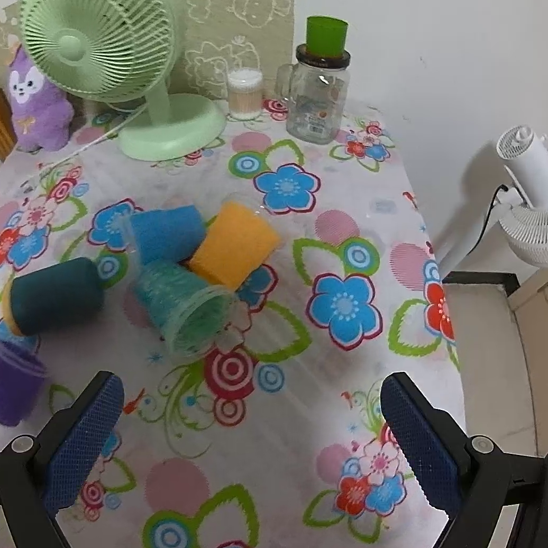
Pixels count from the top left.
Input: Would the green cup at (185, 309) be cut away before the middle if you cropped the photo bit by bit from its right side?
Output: no
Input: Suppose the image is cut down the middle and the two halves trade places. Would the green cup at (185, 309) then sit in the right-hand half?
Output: yes
